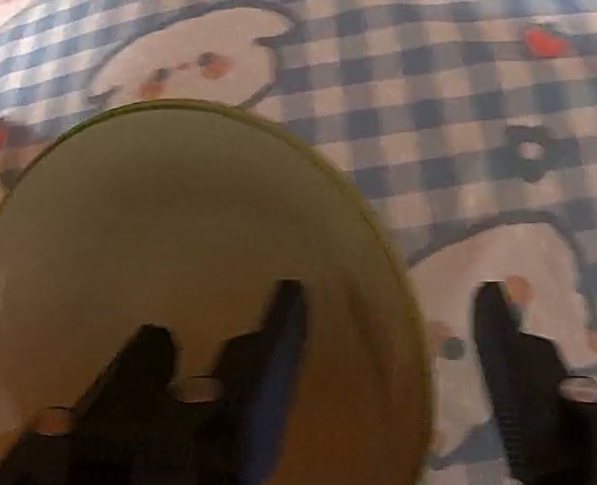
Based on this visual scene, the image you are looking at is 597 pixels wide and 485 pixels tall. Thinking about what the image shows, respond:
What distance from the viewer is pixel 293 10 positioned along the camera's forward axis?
236 mm

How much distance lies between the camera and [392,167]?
205 millimetres

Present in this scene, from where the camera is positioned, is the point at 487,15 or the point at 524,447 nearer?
the point at 524,447

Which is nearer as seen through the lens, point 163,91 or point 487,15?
point 487,15

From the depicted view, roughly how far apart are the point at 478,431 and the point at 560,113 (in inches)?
5.56

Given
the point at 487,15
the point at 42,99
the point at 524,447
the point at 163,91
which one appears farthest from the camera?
the point at 42,99

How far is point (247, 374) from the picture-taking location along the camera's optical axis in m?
0.084

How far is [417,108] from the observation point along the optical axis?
0.685ft

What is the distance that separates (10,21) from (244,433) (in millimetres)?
352

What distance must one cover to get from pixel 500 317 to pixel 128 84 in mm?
224

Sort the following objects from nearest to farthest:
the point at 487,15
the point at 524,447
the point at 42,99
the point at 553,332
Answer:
the point at 524,447 < the point at 553,332 < the point at 487,15 < the point at 42,99

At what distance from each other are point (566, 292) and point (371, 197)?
0.090 m

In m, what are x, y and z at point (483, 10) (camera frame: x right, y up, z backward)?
(0.089, 0.114, -0.213)

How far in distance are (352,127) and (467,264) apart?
0.255ft

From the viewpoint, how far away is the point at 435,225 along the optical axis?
19.5 centimetres

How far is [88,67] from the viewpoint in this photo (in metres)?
0.259

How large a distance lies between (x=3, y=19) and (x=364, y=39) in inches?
10.80

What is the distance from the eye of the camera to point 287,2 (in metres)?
0.239

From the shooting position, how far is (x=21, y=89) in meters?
0.269

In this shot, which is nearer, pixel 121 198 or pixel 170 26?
pixel 121 198

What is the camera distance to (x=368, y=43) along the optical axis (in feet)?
0.728

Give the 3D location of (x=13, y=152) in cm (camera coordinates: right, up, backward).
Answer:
(-17.2, 4.5, -25.7)

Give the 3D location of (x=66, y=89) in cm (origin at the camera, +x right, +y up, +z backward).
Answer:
(-13.9, 8.2, -25.9)
